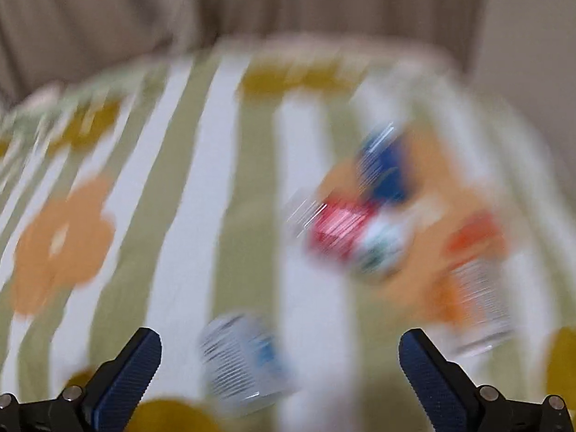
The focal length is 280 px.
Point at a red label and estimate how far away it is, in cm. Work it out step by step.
Position in the image: (337, 226)
Endpoints: (325, 253), (353, 202)
Apparent span = sqrt((353 - 325)^2 + (253 - 202)^2) = 58 px
Real span ≈ 5.7 cm
Distance from the camera = focal length * real span / apparent span = 280 * 5.7 / 58 = 27.5 cm
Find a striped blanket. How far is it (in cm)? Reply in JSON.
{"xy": [108, 211], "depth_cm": 36.6}
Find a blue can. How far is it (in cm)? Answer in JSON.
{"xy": [381, 155], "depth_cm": 31.9}
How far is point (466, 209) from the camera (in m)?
0.298
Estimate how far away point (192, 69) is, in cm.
56.4
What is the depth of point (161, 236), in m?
0.328
